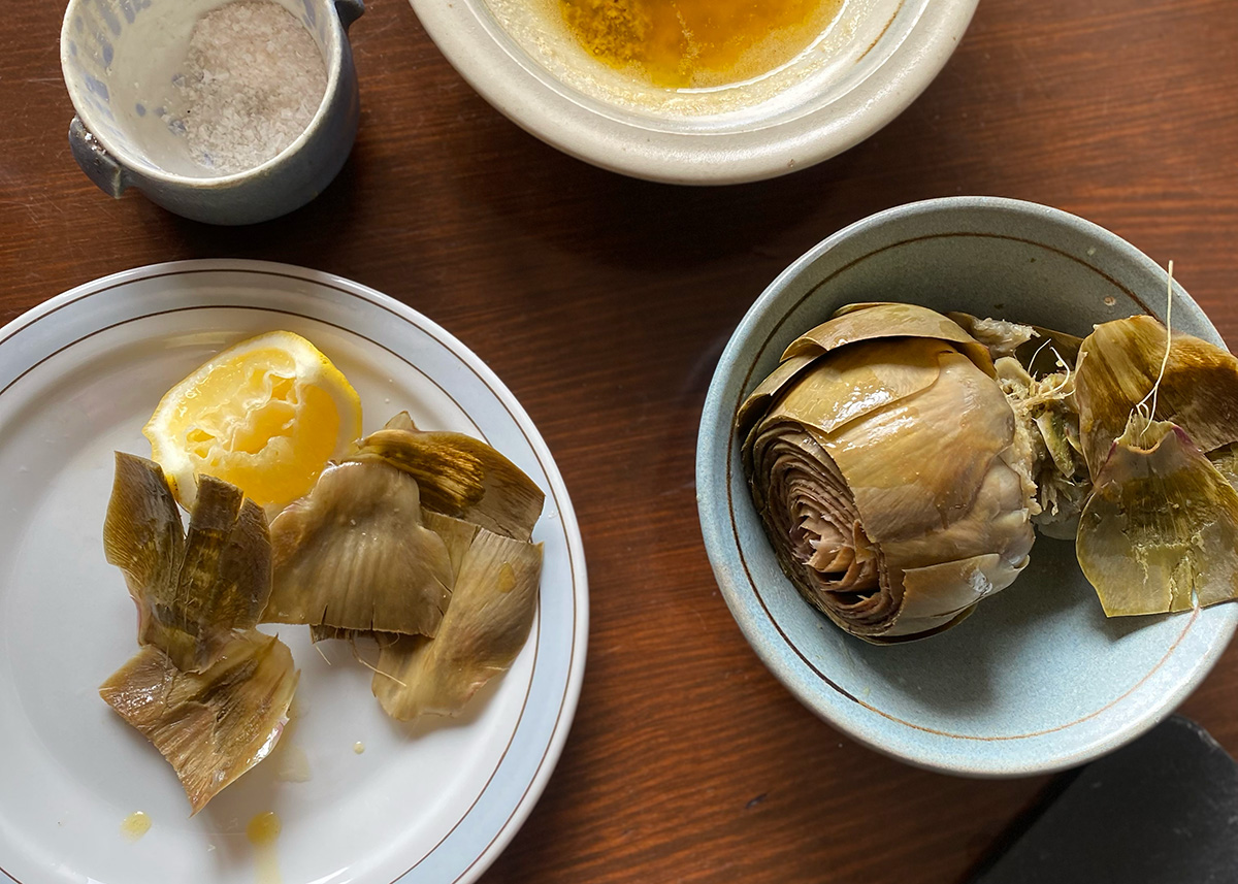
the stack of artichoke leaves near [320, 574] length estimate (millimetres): 136
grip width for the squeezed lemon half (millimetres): 61
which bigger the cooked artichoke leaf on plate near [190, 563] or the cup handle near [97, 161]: cooked artichoke leaf on plate
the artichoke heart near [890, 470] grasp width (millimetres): 88
